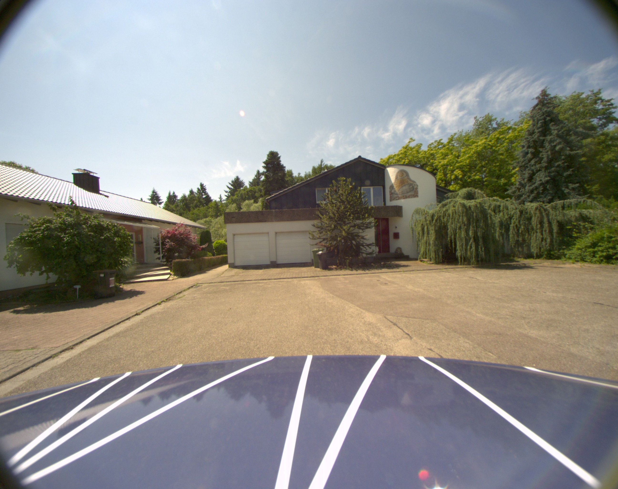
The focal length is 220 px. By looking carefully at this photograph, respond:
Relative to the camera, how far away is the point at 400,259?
1419cm

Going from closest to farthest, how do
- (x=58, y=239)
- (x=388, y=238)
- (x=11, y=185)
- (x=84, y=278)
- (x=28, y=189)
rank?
(x=58, y=239) < (x=84, y=278) < (x=11, y=185) < (x=28, y=189) < (x=388, y=238)

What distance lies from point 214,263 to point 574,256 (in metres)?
21.5

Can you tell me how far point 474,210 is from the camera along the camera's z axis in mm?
9627

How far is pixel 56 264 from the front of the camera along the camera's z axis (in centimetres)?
650

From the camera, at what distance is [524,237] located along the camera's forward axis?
1177 cm

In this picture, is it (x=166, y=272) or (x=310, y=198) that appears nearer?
(x=166, y=272)

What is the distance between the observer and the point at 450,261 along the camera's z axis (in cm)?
1254

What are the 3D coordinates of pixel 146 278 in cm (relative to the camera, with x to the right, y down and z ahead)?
(-831, 157, 1098)

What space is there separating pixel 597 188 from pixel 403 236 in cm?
3278

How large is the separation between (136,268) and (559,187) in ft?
122

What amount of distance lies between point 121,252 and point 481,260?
16.1m

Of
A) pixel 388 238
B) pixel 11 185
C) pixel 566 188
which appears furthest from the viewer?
pixel 566 188

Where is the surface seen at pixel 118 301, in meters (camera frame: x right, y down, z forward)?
(-6.37, 1.82, 7.21)

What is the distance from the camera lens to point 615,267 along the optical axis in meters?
8.41

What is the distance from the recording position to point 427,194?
47.0ft

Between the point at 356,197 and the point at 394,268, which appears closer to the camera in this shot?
the point at 394,268

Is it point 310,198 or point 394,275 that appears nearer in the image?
point 394,275

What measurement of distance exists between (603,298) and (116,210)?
2041 centimetres

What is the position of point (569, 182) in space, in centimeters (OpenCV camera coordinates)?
(2569, -641, 2153)

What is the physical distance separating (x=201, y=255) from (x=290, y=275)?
12.2 meters

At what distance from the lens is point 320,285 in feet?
27.3

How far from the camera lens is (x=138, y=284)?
396 inches
